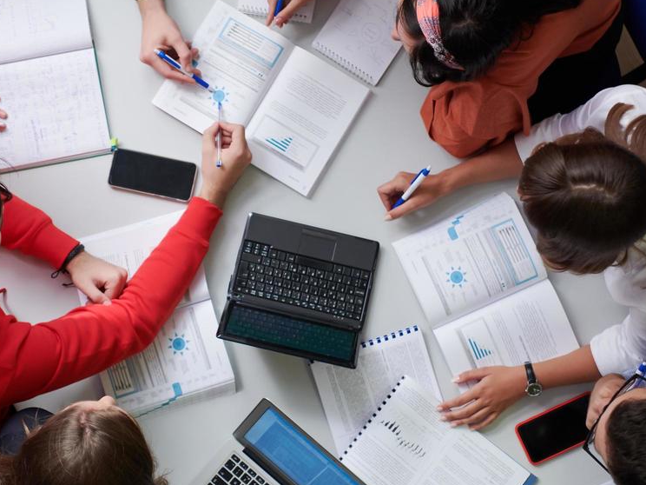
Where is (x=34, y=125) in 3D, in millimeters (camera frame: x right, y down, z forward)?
(-589, -238, 1594)

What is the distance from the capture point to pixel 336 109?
1656mm

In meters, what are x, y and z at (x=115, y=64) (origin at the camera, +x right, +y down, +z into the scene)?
(-0.44, -0.37, 1.64)

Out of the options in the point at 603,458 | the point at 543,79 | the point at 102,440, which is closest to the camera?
the point at 102,440

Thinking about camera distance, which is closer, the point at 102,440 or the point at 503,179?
the point at 102,440

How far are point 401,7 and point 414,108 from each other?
231 mm

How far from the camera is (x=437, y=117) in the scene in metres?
1.63

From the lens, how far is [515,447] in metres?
1.60

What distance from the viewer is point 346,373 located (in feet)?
5.19

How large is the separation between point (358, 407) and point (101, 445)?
536 mm

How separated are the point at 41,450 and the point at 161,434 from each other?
341 millimetres

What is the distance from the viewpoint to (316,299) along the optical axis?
1.57m

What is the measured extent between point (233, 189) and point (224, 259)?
0.47 feet

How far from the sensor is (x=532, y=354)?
64.0 inches

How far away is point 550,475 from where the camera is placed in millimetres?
1595

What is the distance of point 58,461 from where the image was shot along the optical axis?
47.8 inches

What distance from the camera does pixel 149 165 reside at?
1601 mm

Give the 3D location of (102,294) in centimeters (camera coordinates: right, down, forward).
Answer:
(-42, 10, 153)

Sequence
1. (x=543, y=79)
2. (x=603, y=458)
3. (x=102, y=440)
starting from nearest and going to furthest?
(x=102, y=440), (x=603, y=458), (x=543, y=79)

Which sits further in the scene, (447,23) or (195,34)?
(195,34)

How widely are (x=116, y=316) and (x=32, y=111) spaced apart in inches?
18.8

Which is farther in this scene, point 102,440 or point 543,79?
point 543,79

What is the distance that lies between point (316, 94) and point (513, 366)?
0.66 metres
